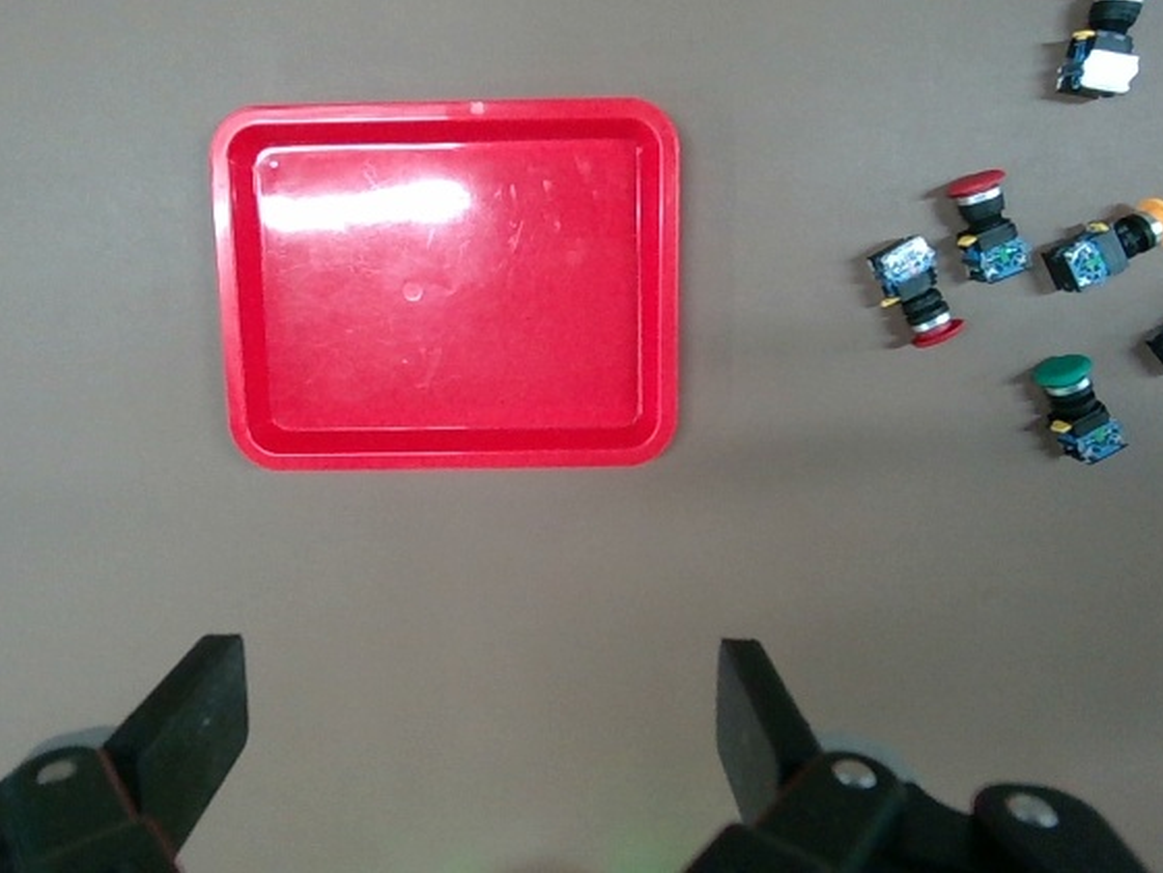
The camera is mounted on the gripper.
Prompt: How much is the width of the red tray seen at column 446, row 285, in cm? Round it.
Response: 33 centimeters.

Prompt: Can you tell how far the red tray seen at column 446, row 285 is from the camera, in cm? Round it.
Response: 61 centimeters.

